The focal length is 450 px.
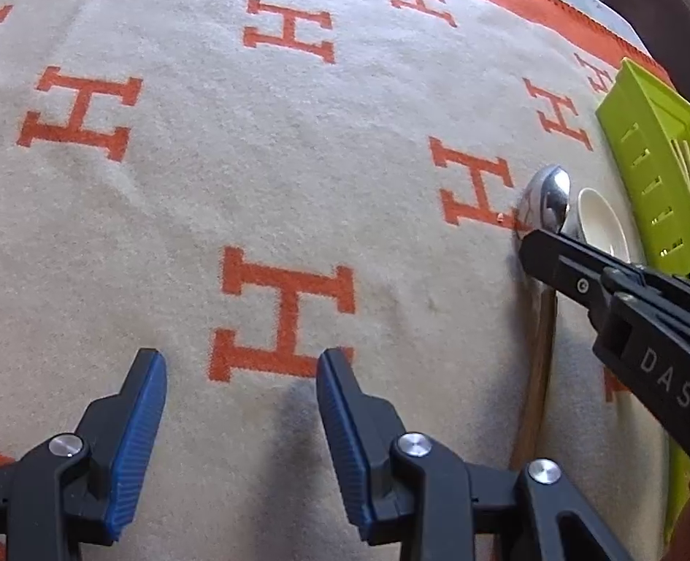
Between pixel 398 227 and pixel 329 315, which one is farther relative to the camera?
pixel 398 227

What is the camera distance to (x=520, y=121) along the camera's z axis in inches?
9.12

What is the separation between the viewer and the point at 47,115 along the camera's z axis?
0.459 ft

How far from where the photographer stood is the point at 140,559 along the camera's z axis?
103 millimetres

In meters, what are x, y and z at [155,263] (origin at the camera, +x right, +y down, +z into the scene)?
(-0.061, -0.005, 0.137)

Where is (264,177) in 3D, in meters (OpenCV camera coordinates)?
(-0.029, -0.038, 0.162)

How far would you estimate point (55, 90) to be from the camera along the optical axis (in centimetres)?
14.5

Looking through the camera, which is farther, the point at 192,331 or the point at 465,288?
the point at 465,288

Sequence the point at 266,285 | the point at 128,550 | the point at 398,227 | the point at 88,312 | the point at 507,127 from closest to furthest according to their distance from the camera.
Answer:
the point at 128,550, the point at 88,312, the point at 266,285, the point at 398,227, the point at 507,127

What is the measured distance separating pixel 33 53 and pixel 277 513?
212 mm

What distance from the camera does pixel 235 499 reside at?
0.120 m

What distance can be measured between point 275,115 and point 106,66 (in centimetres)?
7.8

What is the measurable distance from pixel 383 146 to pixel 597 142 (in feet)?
0.573

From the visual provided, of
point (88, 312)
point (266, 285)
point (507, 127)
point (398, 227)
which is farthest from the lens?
point (507, 127)

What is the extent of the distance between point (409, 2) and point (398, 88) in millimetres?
92

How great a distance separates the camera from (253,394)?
133 mm

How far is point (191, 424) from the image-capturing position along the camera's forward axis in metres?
0.124

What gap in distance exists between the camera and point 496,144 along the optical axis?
0.215m

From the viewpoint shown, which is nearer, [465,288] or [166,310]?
[166,310]

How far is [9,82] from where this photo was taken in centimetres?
13.9

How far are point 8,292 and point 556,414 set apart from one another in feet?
0.691

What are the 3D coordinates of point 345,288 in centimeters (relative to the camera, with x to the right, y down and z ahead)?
(0.0, 0.3, 15.7)

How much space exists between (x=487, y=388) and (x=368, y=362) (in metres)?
0.050
